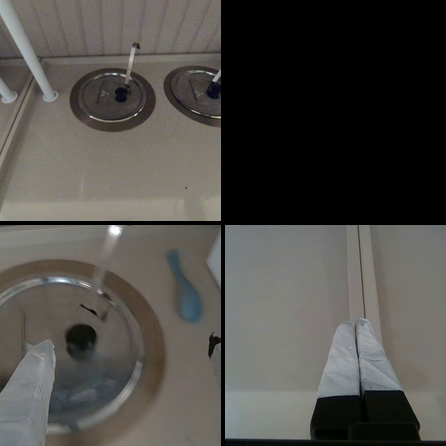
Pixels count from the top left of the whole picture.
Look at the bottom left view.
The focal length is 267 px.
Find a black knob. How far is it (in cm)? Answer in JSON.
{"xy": [80, 338], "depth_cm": 38.1}
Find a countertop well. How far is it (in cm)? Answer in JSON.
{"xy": [151, 373], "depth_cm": 38.9}
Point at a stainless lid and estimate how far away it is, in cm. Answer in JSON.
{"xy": [103, 373], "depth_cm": 38.3}
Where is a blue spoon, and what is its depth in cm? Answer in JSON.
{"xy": [187, 296], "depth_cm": 43.7}
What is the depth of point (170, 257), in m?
0.469
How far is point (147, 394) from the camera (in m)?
0.378
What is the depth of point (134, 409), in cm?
36.8
